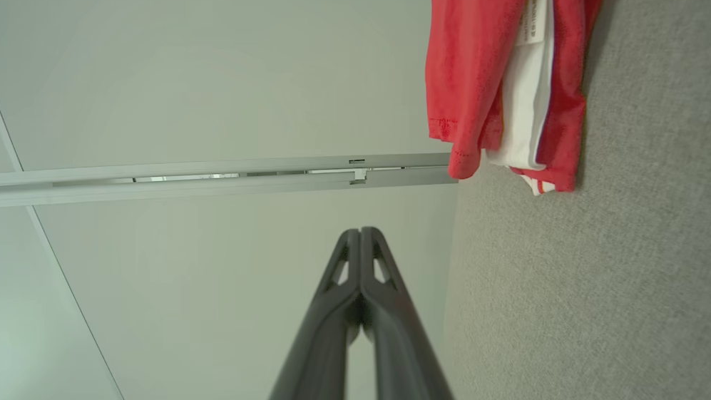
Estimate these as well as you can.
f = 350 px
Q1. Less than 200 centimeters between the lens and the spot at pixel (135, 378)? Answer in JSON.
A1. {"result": true}

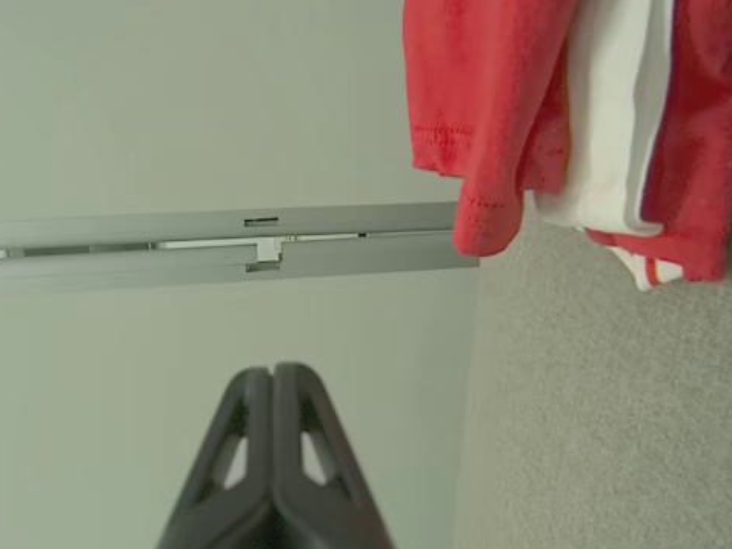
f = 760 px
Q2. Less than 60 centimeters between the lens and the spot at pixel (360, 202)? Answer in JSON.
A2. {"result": false}

